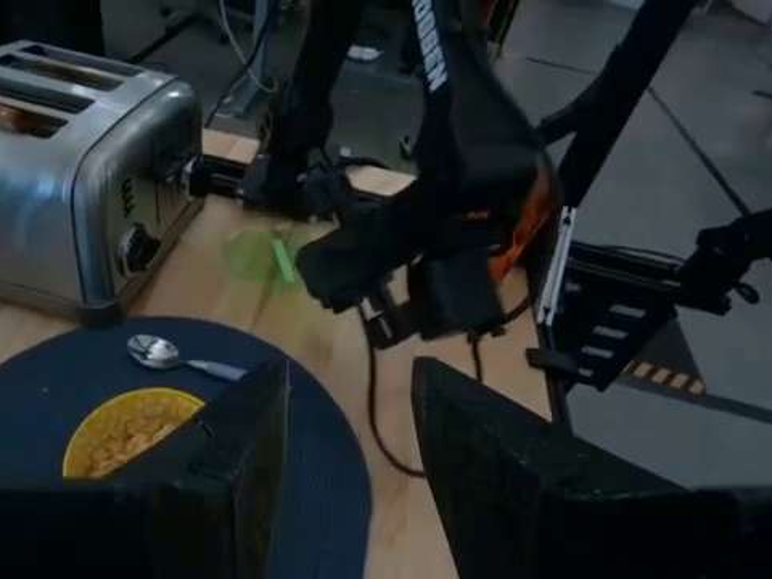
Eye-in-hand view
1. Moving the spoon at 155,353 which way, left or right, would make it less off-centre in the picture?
right
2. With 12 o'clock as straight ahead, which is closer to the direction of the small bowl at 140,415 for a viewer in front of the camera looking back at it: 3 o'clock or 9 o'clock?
3 o'clock
